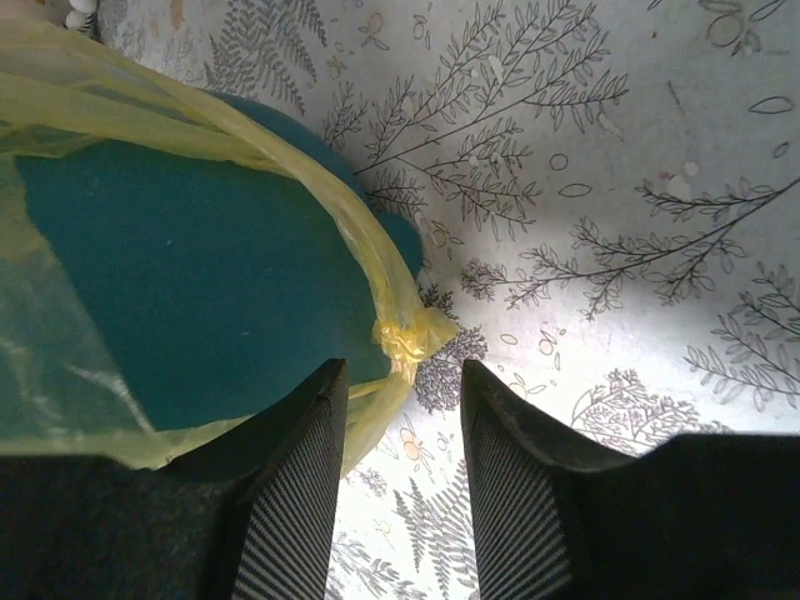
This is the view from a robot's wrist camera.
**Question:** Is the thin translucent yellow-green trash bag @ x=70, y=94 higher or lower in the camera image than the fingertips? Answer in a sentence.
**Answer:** The thin translucent yellow-green trash bag @ x=70, y=94 is higher in the camera image.

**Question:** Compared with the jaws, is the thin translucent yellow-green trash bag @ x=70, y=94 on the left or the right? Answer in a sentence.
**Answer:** I'd say left.

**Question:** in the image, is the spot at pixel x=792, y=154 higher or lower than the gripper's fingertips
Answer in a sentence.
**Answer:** In the image, the spot at pixel x=792, y=154 appears higher than the gripper's fingertips.

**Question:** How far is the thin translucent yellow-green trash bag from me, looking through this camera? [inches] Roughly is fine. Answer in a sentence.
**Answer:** It's 5 in away.

